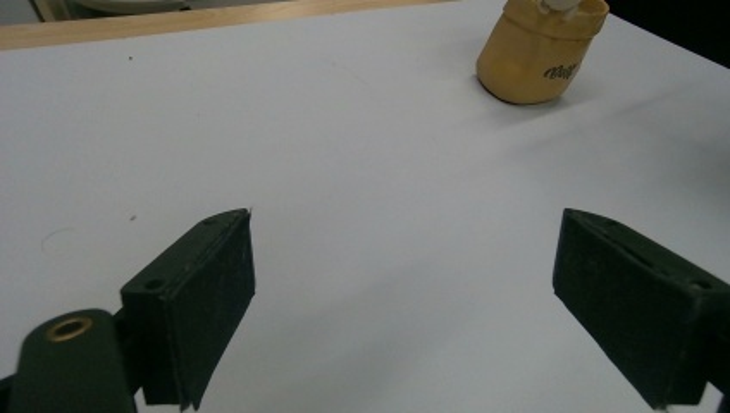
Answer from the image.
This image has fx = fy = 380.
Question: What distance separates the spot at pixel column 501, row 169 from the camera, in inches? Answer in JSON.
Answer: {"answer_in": 10.3}

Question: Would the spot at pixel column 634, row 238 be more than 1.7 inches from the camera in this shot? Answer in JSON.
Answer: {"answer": true}

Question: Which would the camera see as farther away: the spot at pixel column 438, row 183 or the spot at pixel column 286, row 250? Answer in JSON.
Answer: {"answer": "spot at pixel column 438, row 183"}

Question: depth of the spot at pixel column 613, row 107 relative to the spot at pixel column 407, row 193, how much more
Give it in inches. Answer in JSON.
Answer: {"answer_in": 4.2}

